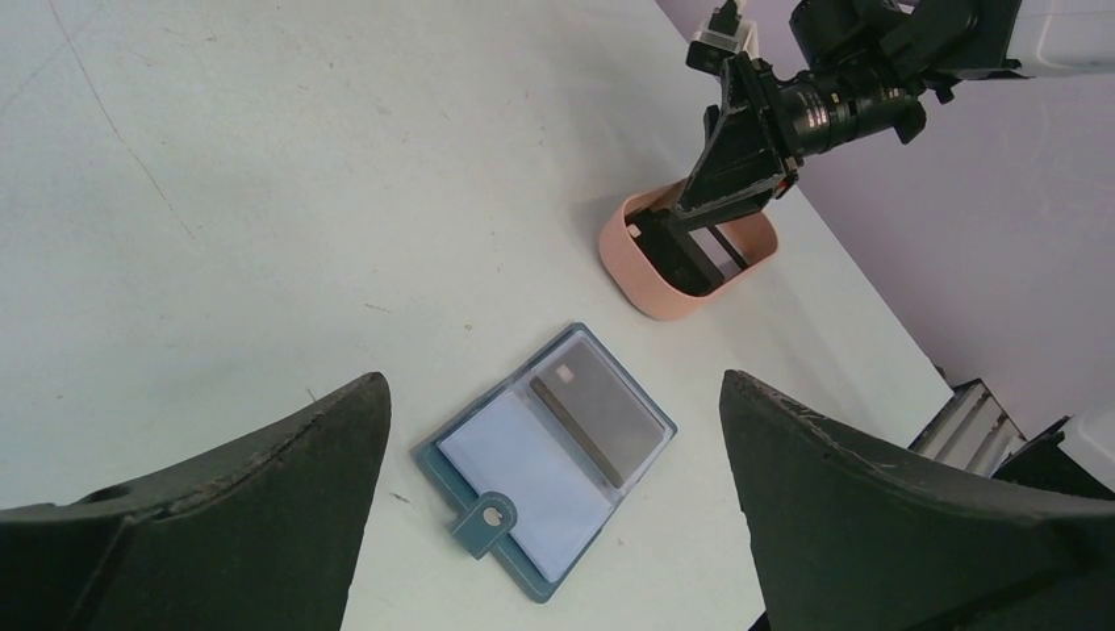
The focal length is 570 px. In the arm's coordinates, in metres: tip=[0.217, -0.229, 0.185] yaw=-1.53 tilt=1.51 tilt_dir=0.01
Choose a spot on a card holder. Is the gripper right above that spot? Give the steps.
Card holder: pixel (539, 456)
Spot straight below the gripper: (385, 540)
Gap right in the picture ~ 0.077 m
Gap up in the picture ~ 0.054 m
Picture right, in the arm's axes = (cos(yaw), sin(yaw)) = (cos(-1.53), sin(-1.53)) = (0.041, -0.999)
Picture up, in the arm's axes = (-sin(yaw), cos(yaw)) = (0.999, 0.041)
Move = gap right * picture right + gap up * picture up = 0.077 * (0.041, -0.999) + 0.054 * (0.999, 0.041) = (0.057, -0.075) m
New position = tip + move = (0.217, -0.229) + (0.057, -0.075) = (0.274, -0.304) m
Distance to move = sqrt(0.057**2 + (-0.075)**2) = 0.094 m
Lined up (within 0.02 m)? 0.094 >= 0.02, so no
